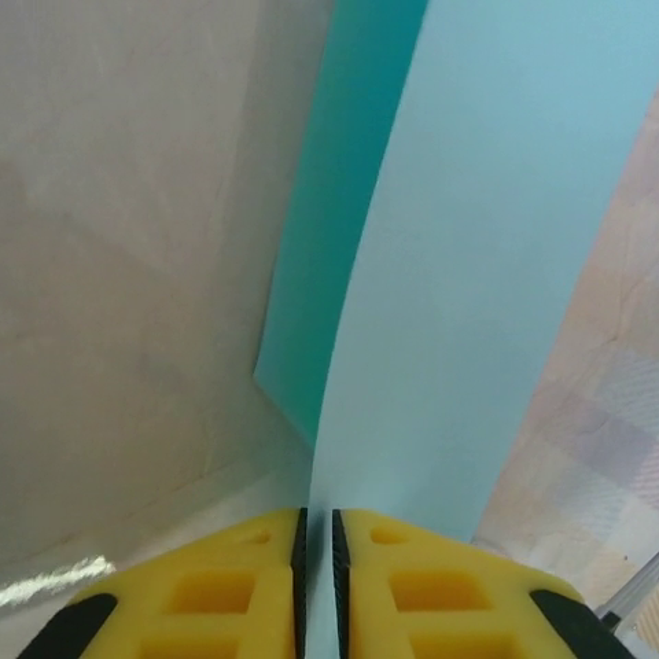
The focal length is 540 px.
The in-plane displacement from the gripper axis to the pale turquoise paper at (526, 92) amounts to 39 mm right and 69 mm up.
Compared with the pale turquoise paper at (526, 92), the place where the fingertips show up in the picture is lower.
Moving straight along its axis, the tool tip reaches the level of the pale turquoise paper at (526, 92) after 41 mm.
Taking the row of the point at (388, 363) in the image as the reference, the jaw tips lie below it.
